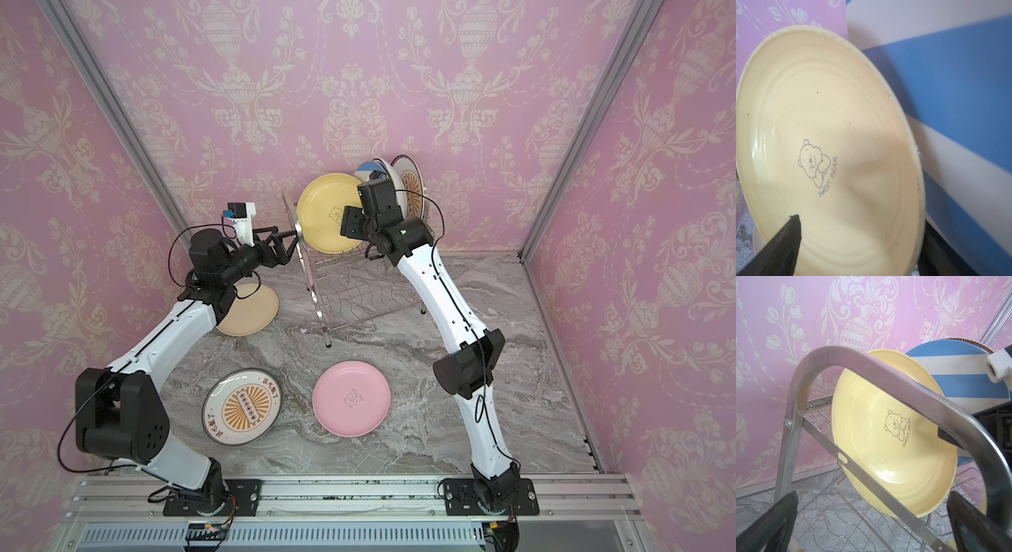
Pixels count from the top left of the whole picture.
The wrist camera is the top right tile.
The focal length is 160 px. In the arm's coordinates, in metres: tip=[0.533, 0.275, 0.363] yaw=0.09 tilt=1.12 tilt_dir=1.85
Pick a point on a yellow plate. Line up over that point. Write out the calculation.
Yellow plate: at (824, 120)
Where the gripper would land: (865, 227)
Error right in the image ~ -0.018 m
Error up in the image ~ 0.069 m
Image right, in the arm's axes = (cos(yaw), sin(yaw)) = (cos(0.09), sin(0.09)) = (0.996, 0.090)
Image up, in the arm's axes = (-sin(yaw), cos(yaw)) = (-0.090, 0.996)
Move = error right * image right + error up * image up = -0.018 * (0.996, 0.090) + 0.069 * (-0.090, 0.996) = (-0.024, 0.067) m
Goal = tip + move = (0.533, 0.275) + (-0.024, 0.067) = (0.509, 0.342) m
Length of the move = sqrt((-0.024)**2 + 0.067**2) = 0.071 m
Lined up before moving (within 0.02 m)? 0.071 >= 0.02, so no
